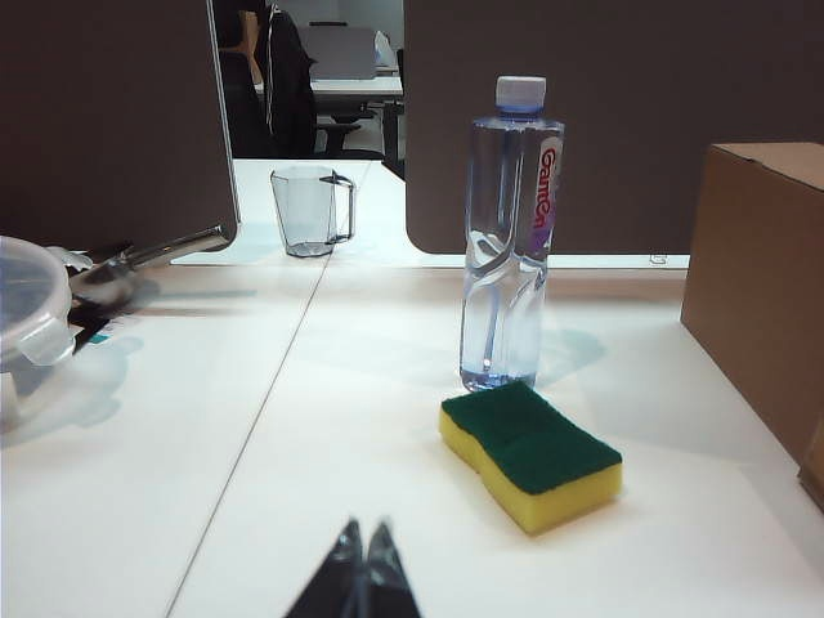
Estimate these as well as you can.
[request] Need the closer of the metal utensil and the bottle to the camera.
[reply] the bottle
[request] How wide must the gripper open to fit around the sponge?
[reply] 7.1 centimetres
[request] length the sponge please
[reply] 10.4 centimetres
